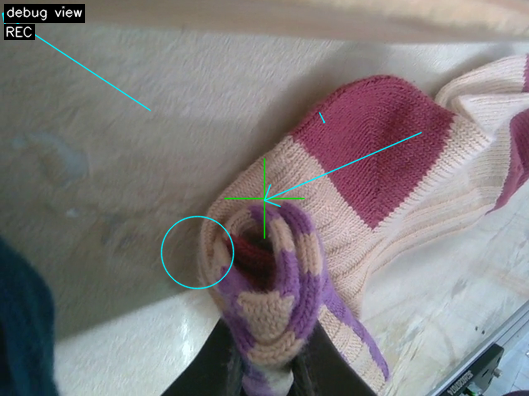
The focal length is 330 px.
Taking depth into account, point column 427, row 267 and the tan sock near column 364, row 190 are 0.126 m apart.
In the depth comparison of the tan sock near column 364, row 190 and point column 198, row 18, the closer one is point column 198, row 18.
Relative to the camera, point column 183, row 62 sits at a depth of 0.077 m.
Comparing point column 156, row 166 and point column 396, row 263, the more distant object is point column 396, row 263.
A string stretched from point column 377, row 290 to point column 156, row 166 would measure 0.139 m.
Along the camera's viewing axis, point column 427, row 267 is 0.200 m out.
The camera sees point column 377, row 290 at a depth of 0.173 m.
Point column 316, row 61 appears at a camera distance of 0.099 m.
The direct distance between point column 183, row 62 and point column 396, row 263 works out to 0.148 m.
